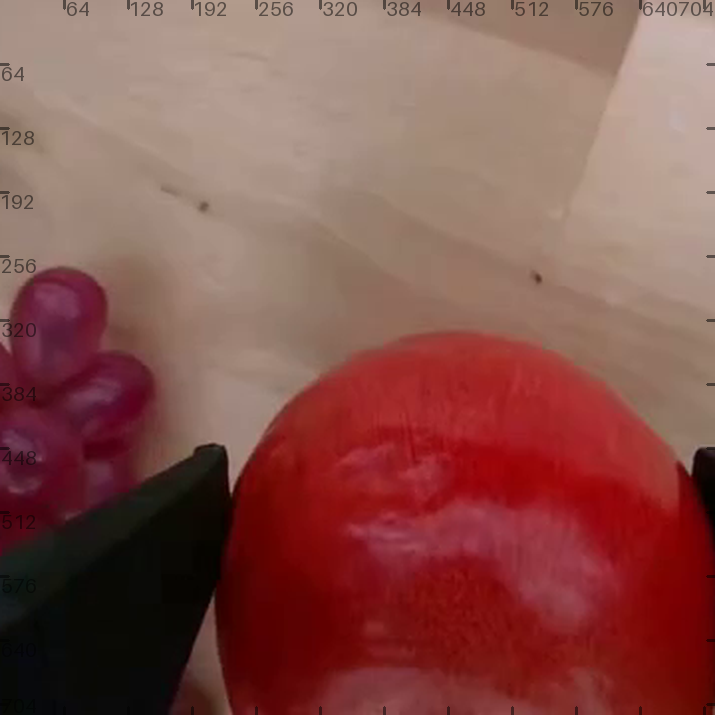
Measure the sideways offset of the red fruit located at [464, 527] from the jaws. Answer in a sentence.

The left/right gap between the gripper fingers and the red fruit located at [464, 527] measures 4 mm left.

